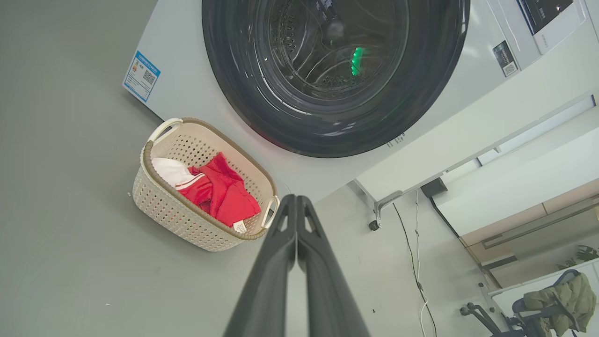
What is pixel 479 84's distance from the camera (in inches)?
16.47

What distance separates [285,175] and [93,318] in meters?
0.449

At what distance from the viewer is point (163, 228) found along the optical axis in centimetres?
45.5

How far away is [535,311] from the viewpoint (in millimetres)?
1337

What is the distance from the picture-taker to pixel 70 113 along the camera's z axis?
1.345ft

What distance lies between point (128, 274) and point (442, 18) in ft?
2.184

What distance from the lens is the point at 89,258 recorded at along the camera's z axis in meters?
0.344

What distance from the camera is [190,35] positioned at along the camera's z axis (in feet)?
1.442

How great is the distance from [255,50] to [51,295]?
50.0 centimetres

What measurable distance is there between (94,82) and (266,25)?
391 mm

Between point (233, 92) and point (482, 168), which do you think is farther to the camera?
point (482, 168)

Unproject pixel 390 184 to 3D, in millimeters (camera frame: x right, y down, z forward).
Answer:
(439, 23, 1115)

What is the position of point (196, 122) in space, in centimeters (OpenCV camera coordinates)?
(-21.9, -12.0, 48.5)

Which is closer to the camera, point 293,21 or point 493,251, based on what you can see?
point 293,21

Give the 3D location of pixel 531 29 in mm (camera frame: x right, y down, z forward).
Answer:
(412, -267, 379)

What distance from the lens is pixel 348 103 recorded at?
0.463m

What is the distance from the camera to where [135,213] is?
1.399ft

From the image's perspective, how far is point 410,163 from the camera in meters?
1.056

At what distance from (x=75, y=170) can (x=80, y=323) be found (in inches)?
9.57

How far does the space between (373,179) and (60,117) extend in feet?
3.637
